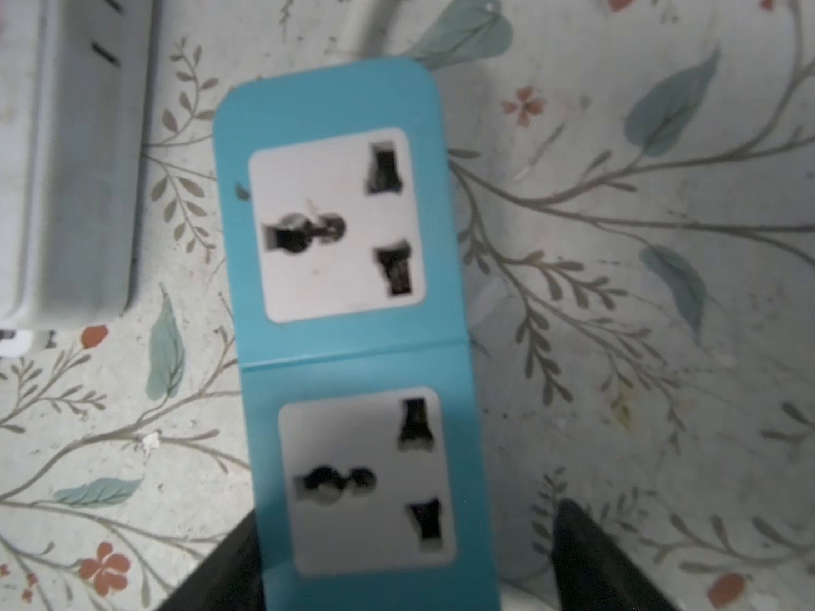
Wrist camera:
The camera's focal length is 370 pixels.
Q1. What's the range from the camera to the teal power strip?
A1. approximately 7.7 centimetres

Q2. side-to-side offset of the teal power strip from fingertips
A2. left 1.4 centimetres

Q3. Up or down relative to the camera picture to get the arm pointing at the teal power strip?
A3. up

